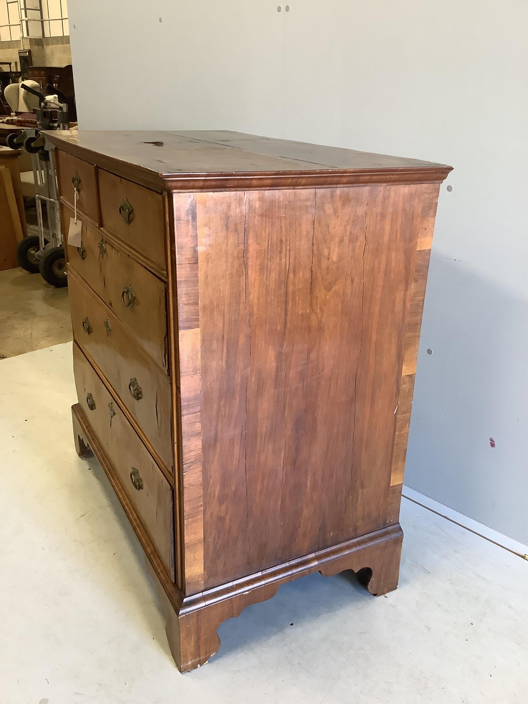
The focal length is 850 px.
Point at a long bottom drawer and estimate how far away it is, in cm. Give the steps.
Pixel: (128, 459)
Edges: (73, 345), (172, 579)
Apparent size = √((172 - 73)² + (579 - 345)²) = 254 px
Real size ≈ 59.7 cm
Depth = focal length · real size / apparent size = 850 · 59.7 / 254 = 199.8 cm
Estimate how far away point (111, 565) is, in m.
2.088
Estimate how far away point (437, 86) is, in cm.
198.4
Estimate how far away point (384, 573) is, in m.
1.987
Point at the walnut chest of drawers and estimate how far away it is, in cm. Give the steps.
Pixel: (246, 355)
Edges: (229, 135), (262, 595)
Apparent size = √((262 - 229)² + (595 - 135)²) = 461 px
Real size ≈ 94.2 cm
Depth = focal length · real size / apparent size = 850 · 94.2 / 461 = 173.7 cm
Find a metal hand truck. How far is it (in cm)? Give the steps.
Pixel: (45, 193)
Edges: (41, 93), (45, 280)
Apparent size = √((45 - 41)² + (280 - 93)²) = 187 px
Real size ≈ 92.9 cm
Depth = focal length · real size / apparent size = 850 · 92.9 / 187 = 422.3 cm
